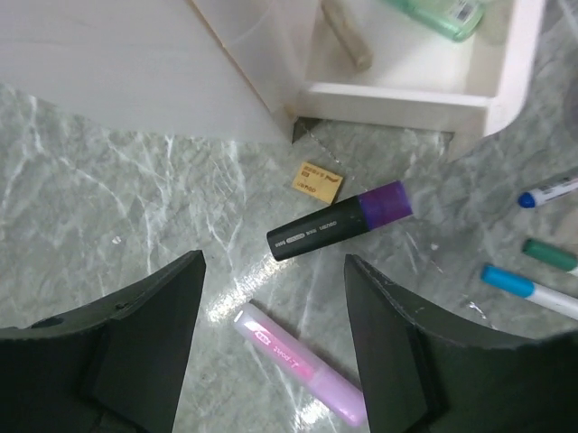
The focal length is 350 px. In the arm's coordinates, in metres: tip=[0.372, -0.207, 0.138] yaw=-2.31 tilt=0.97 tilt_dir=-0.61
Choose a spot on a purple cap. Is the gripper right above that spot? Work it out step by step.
Purple cap: pixel (386, 205)
Spot straight below the gripper: (308, 254)
Error right in the image ≈ 0.055 m
Error up in the image ≈ 0.036 m
Image right, in the arm's axes = (cos(yaw), sin(yaw)) = (cos(-2.31), sin(-2.31)) = (-0.674, -0.739)
Image up, in the arm's axes = (-sin(yaw), cos(yaw)) = (0.739, -0.674)
Move = error right × image right + error up × image up = 0.055 × (-0.674, -0.739) + 0.036 × (0.739, -0.674) = (-0.010, -0.065) m
Goal = tip + move = (0.372, -0.207) + (-0.010, -0.065) = (0.362, -0.272) m
Distance to move = √((-0.010)² + (-0.065)²) = 0.066 m
Lined up (within 0.02 m)? 0.066 ≥ 0.02, so no
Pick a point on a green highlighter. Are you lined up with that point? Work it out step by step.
Green highlighter: pixel (561, 259)
Spot straight below the gripper: (308, 254)
Error right in the image ≈ 0.168 m
Error up in the image ≈ -0.001 m
Image right, in the arm's axes = (cos(yaw), sin(yaw)) = (cos(-2.31), sin(-2.31)) = (-0.674, -0.739)
Image up, in the arm's axes = (-sin(yaw), cos(yaw)) = (0.739, -0.674)
Move = error right × image right + error up × image up = 0.168 × (-0.674, -0.739) + (-0.001) × (0.739, -0.674) = (-0.114, -0.123) m
Goal = tip + move = (0.372, -0.207) + (-0.114, -0.123) = (0.258, -0.330) m
Distance to move = √((-0.114)² + (-0.123)²) = 0.168 m
Lined up (within 0.02 m)? 0.168 ≥ 0.02, so no
